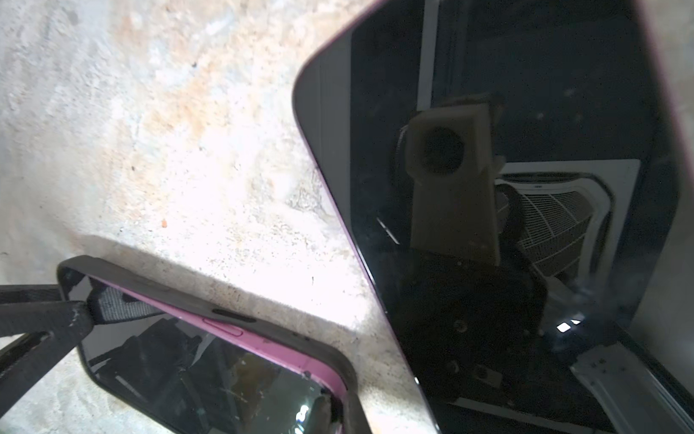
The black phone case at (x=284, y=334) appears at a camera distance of 10.3 cm.
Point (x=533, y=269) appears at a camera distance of 7.1 cm.
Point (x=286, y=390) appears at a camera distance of 10.2 cm.
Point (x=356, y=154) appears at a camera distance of 7.9 cm.
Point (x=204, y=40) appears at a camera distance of 9.9 cm.
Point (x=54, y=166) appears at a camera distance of 13.5 cm.
